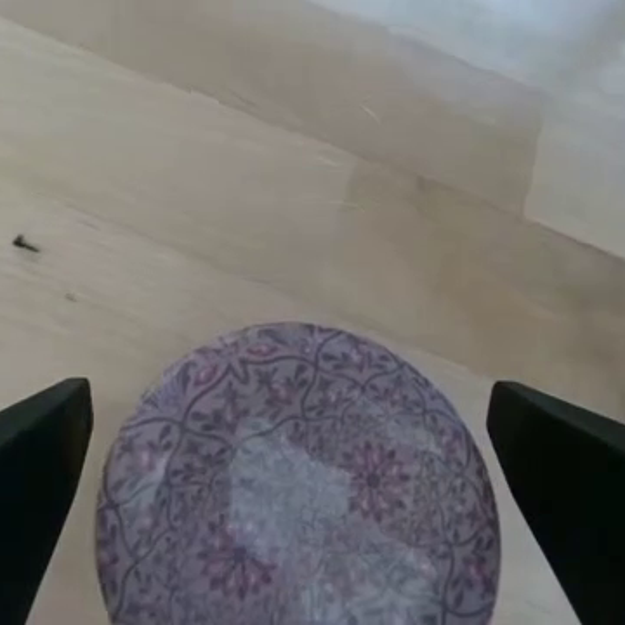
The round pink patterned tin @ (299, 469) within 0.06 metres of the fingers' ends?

Yes.

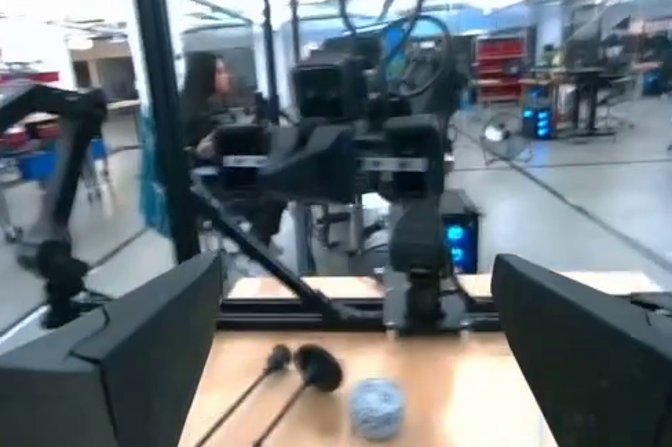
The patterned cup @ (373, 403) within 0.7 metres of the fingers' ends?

Yes.

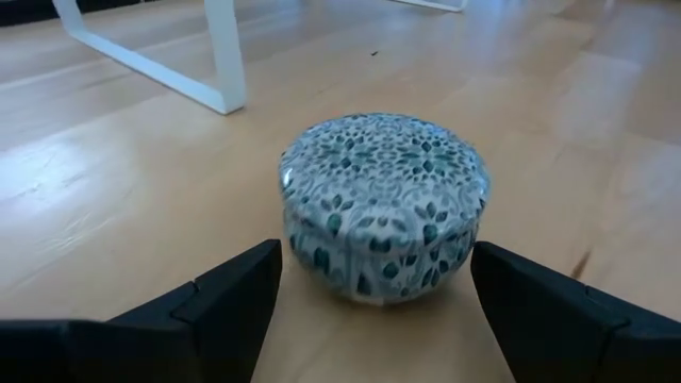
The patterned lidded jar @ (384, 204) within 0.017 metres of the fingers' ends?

No.

